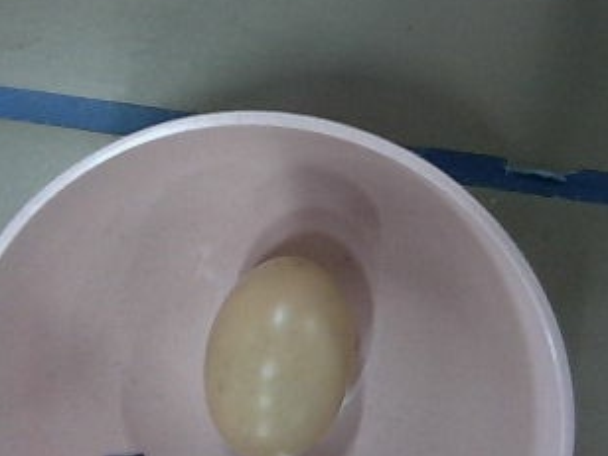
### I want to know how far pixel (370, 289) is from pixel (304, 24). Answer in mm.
roughly 82 millimeters

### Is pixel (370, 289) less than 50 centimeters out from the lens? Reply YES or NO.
YES

